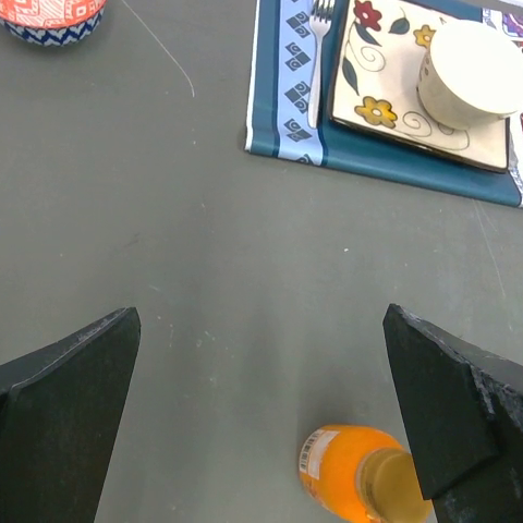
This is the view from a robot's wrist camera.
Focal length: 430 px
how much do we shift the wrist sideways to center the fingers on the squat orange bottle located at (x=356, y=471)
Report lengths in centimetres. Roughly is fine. 6 cm to the right or so.
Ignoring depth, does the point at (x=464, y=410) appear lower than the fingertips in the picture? Yes.
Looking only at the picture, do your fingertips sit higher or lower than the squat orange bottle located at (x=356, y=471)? In the picture, the fingertips appear higher than the squat orange bottle located at (x=356, y=471).
